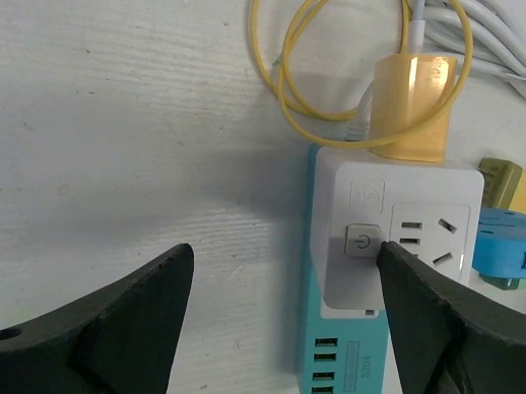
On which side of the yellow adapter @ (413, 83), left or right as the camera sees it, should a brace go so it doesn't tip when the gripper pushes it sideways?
Right.

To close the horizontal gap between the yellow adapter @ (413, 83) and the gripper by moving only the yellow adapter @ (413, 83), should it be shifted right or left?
Left.

